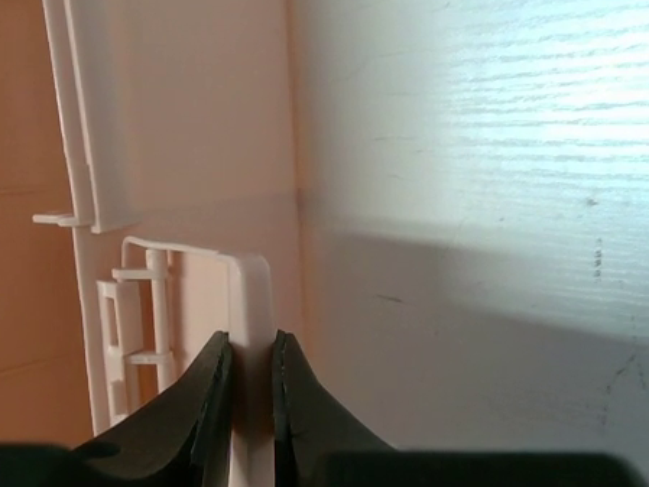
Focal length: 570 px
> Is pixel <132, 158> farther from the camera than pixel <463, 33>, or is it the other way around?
Pixel <463, 33>
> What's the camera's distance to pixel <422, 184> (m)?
0.202 metres
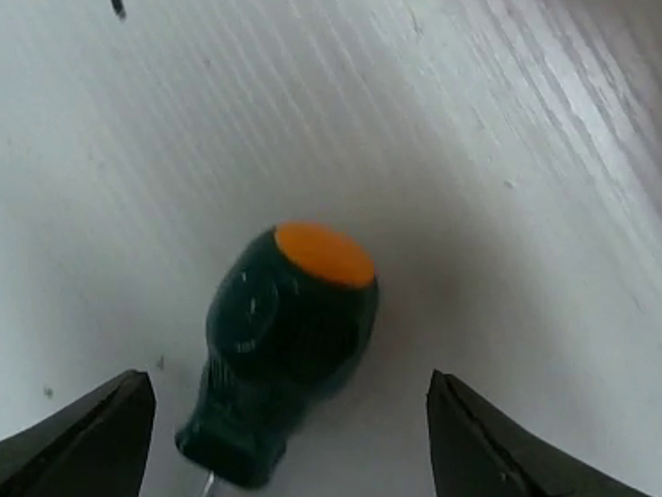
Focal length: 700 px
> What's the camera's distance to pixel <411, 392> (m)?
0.166 metres
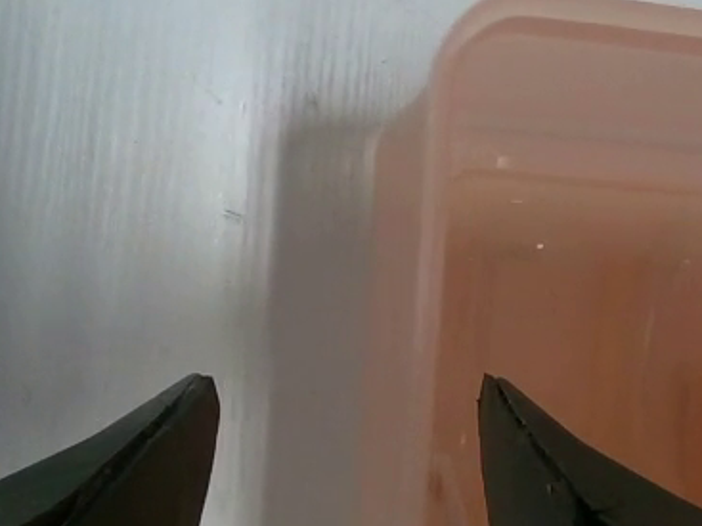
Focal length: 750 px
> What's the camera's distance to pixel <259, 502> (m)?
0.266 metres
